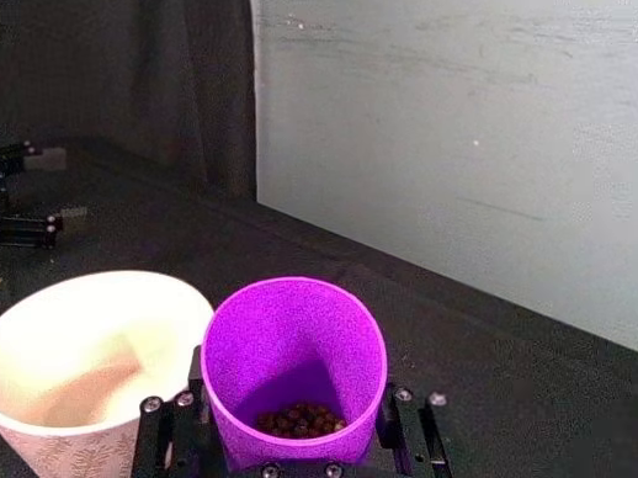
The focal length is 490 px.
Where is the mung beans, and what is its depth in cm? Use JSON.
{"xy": [296, 420], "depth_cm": 16.6}
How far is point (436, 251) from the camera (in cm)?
79.4
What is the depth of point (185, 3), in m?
0.85
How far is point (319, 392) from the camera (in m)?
0.17
